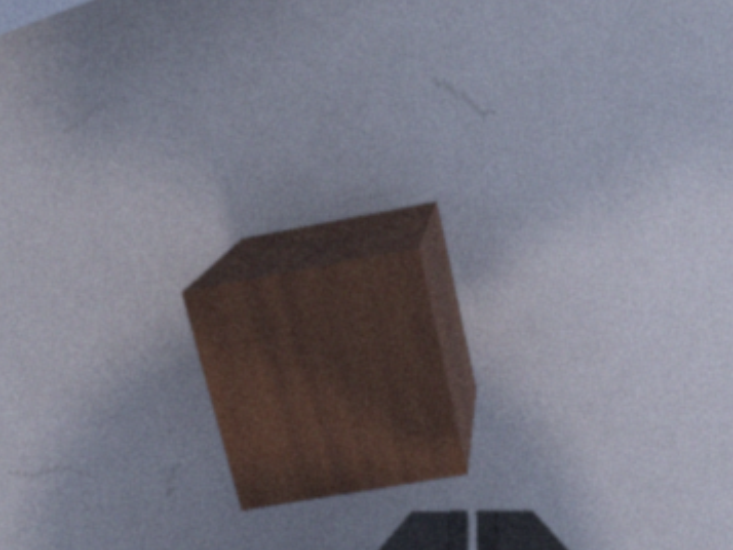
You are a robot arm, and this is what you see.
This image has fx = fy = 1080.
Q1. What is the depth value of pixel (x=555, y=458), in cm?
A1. 15.7 cm

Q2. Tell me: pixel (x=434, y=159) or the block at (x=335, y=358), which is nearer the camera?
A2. the block at (x=335, y=358)

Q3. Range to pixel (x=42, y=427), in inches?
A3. 6.6 in

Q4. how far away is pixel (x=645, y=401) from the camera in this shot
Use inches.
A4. 6.0 in

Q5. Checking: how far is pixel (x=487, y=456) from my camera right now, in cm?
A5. 15.9 cm

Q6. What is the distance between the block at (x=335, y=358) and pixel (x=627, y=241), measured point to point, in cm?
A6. 4.7 cm

